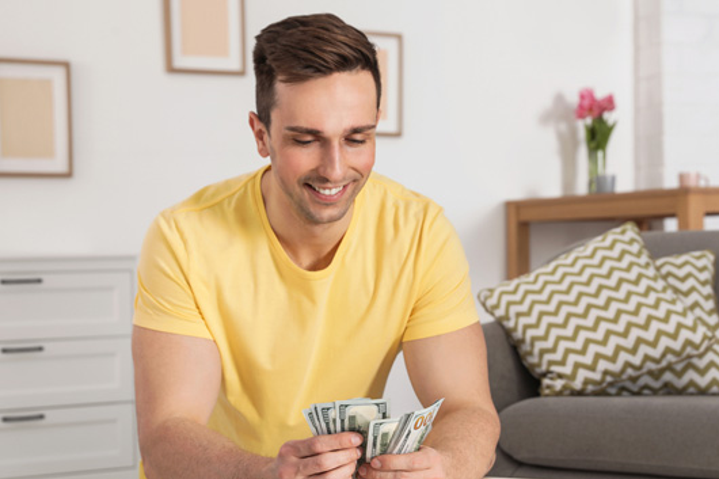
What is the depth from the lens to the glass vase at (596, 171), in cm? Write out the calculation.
Opposite edges: (596, 150), (596, 192)
Actual size across the line of sight ≈ 20.6 cm
Apparent size = 192 − 150 = 42 px
Focal length ≈ 1030 px
Depth = focal length × actual size ÷ apparent size = 1030 × 20.6 ÷ 42 = 505.2 cm
